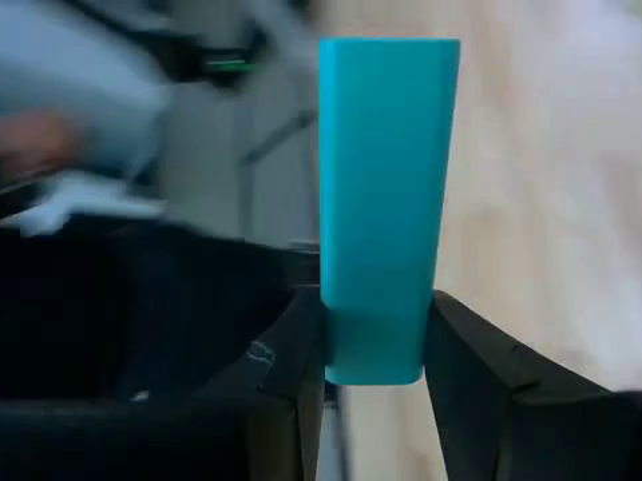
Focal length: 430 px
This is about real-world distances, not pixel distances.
the spot at (363, 294) distance from the spot at (573, 27) ... 36 centimetres
the spot at (364, 207) z distance from camera ... 9 centimetres
closest between the spot at (363, 294) and the spot at (451, 269) ... The spot at (363, 294)
